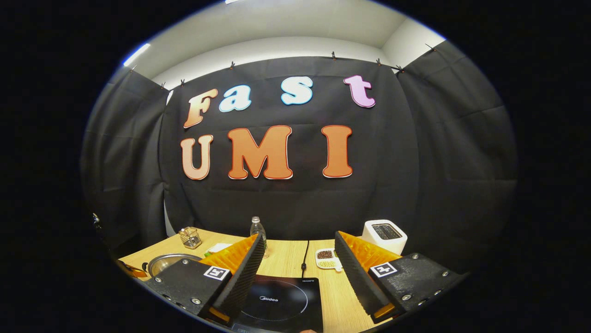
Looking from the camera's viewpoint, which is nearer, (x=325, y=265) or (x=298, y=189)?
(x=325, y=265)

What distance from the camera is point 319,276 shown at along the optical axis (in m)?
0.373

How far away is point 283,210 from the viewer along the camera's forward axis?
73.3cm

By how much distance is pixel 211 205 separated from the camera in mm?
760

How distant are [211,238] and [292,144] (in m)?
0.741

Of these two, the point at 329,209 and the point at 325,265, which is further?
the point at 329,209

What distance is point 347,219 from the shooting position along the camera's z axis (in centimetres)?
70.4

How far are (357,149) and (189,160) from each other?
993 millimetres

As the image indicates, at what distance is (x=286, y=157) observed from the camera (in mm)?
728

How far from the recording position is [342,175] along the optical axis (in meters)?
0.709

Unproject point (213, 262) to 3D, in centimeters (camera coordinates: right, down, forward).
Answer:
(-6.2, 7.8, 7.5)

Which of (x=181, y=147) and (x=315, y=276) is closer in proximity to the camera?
(x=315, y=276)

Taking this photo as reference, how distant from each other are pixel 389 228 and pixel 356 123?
596mm

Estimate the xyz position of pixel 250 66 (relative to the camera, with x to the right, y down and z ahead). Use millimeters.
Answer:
(-325, -830, 758)

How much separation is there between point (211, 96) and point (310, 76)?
672 mm

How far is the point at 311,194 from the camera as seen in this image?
72.1 centimetres

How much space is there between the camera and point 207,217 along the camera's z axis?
764 mm

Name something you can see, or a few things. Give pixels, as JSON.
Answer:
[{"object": "power cord", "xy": [305, 253]}, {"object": "cooktop", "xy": [279, 303]}, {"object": "pot", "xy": [166, 262]}]
